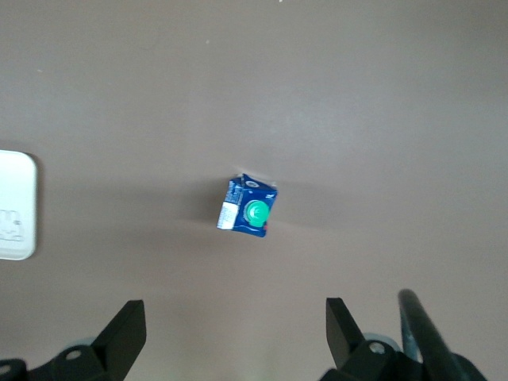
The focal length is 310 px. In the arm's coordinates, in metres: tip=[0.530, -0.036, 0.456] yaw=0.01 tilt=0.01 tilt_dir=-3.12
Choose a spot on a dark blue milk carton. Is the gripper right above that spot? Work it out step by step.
Dark blue milk carton: pixel (248, 204)
Where the gripper would land: (248, 214)
Offset right in the picture ≈ -0.001 m
Offset up in the picture ≈ 0.012 m
Picture right, in the arm's axes = (cos(yaw), sin(yaw)) = (cos(0.01), sin(0.01)) = (1.000, 0.010)
Picture up, in the arm's axes = (-sin(yaw), cos(yaw)) = (-0.010, 1.000)
Move = offset right · picture right + offset up · picture up = -0.001 · (1.000, 0.010) + 0.012 · (-0.010, 1.000) = (-0.001, 0.012) m
New position = tip + move = (0.530, -0.036) + (-0.001, 0.012) = (0.529, -0.024) m
Distance to move = √((-0.001)² + 0.012²) = 0.012 m
Lined up (within 0.02 m)? 0.012 < 0.02, so yes
